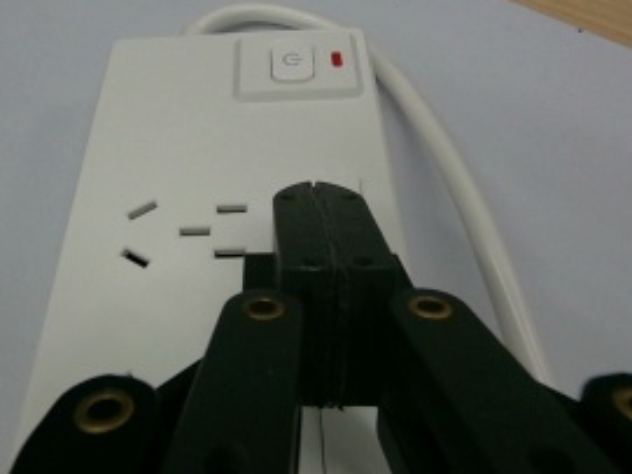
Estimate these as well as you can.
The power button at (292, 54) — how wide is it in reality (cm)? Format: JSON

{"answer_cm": 1.3}

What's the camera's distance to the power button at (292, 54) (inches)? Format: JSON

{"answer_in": 6.2}

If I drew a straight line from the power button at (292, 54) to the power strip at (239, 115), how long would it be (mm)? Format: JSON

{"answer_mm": 28}

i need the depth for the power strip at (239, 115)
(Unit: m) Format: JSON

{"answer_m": 0.148}

